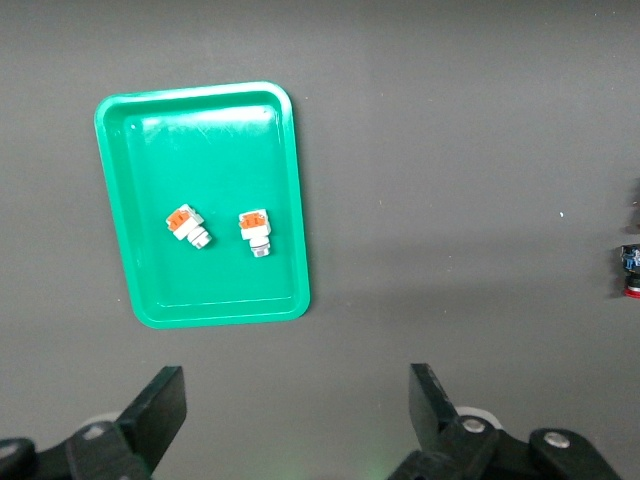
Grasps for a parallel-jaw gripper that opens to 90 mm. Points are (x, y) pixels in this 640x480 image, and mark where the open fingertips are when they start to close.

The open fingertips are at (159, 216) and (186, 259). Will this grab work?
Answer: No

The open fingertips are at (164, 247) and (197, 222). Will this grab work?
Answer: No

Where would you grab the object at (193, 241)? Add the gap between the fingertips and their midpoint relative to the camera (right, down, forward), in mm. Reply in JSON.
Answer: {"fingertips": [[177, 206], [204, 249]], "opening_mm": 73, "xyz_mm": [-193, -24, 564]}

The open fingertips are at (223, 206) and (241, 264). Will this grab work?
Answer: No

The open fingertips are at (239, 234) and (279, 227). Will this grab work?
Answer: Yes

